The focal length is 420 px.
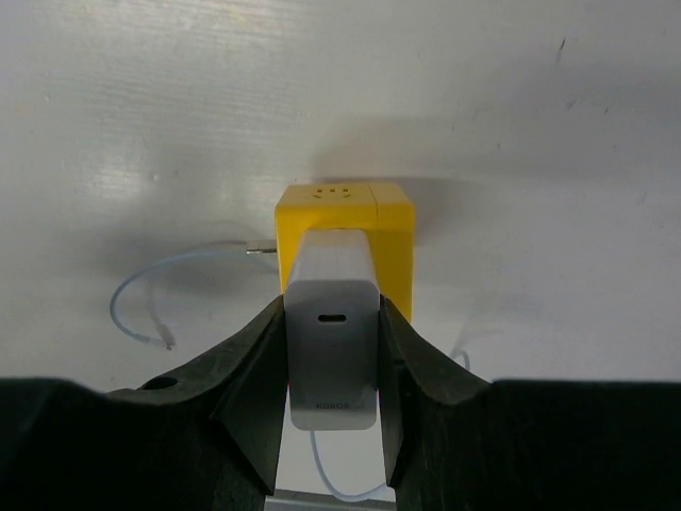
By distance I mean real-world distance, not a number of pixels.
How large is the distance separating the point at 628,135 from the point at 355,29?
6.32 inches

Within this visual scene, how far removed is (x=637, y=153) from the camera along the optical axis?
23.4cm

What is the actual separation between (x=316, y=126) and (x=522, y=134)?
0.116m

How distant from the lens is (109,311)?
30.0 cm

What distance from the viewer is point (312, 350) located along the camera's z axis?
12.7 cm

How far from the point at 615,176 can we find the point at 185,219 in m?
0.260

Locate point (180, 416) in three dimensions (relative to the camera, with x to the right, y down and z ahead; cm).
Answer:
(-2.2, 2.1, 5.4)

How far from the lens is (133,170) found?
9.95 inches

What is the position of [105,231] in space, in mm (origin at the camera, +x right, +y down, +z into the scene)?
(-159, -14, 272)

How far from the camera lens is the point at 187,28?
21.8 centimetres

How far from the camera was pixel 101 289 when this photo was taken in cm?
29.2

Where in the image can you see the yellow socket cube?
(342, 213)

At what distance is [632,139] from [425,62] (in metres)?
0.124

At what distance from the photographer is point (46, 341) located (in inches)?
12.41

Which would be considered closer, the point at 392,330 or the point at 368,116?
the point at 392,330

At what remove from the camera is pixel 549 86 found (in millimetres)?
221

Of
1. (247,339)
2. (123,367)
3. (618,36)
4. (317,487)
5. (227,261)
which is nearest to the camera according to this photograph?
(247,339)

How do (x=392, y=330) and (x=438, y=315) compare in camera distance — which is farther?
(x=438, y=315)
